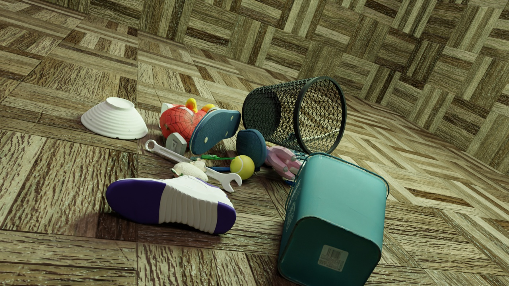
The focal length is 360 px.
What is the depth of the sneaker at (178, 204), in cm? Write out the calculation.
Edge pixels: (106, 190), (235, 210)
Physical span parallel to the image plane ~ 25.6 cm
Apparent span = sqrt((235 - 106)**2 + (210 - 190)**2) = 131 px
Distance from the camera = focal length * physical span / apparent span = 360 * 25.6 / 131 = 70.4 cm
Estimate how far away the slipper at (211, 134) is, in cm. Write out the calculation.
Edge pixels: (189, 143), (240, 113)
Physical span parallel to the image plane ~ 16.3 cm
Apparent span = sqrt((240 - 189)**2 + (143 - 113)**2) = 59 px
Distance from the camera = focal length * physical span / apparent span = 360 * 16.3 / 59 = 99.5 cm
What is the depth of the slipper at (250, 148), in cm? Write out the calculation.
Edge pixels: (255, 129), (255, 171)
Physical span parallel to the image plane ~ 12.1 cm
Apparent span = 171 - 129 = 42 px
Distance from the camera = focal length * physical span / apparent span = 360 * 12.1 / 42 = 103.7 cm
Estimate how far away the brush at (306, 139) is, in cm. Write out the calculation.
Edge pixels: (275, 143), (338, 138)
Physical span parallel to the image plane ~ 20.0 cm
Apparent span = sqrt((338 - 275)**2 + (143 - 138)**2) = 63 px
Distance from the camera = focal length * physical span / apparent span = 360 * 20.0 / 63 = 114.3 cm
